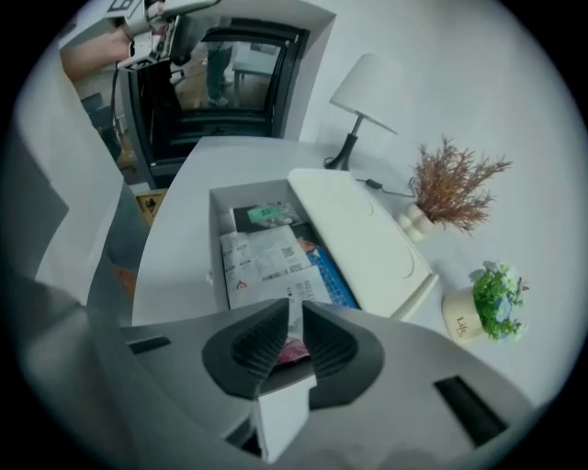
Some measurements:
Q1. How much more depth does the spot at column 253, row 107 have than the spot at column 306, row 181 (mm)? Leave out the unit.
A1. 802

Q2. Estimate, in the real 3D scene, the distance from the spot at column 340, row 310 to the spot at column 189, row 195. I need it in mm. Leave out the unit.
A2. 302

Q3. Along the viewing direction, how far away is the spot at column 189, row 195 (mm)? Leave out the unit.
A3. 225

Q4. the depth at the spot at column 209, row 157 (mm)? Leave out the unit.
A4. 329

